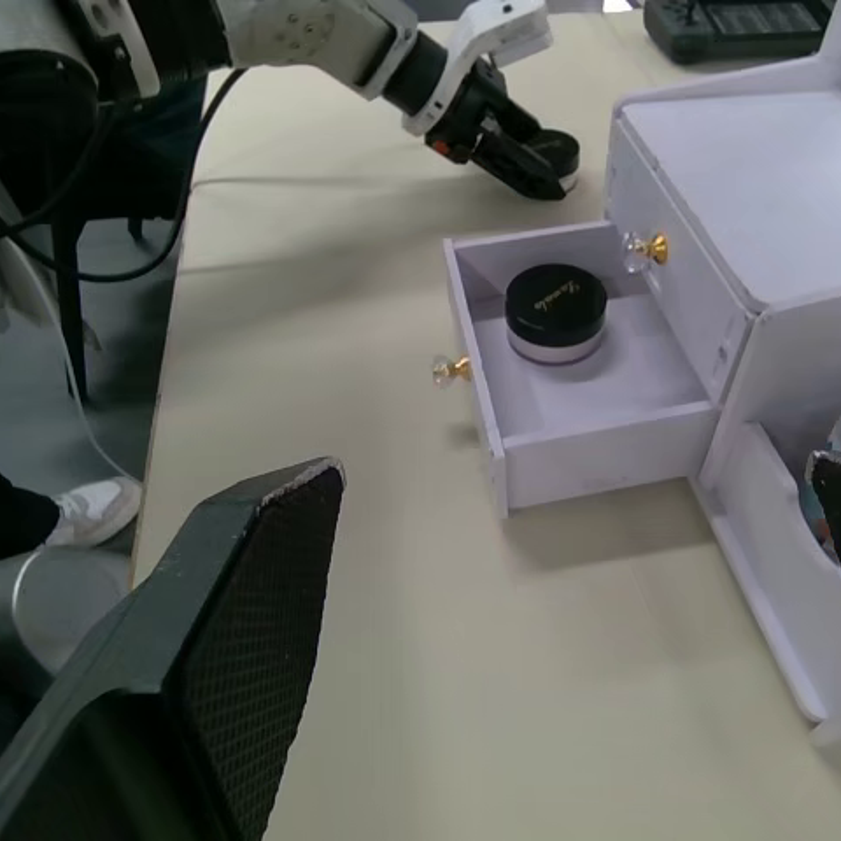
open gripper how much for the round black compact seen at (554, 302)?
Approx. 0.048 m
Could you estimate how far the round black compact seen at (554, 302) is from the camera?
Approx. 0.349 m
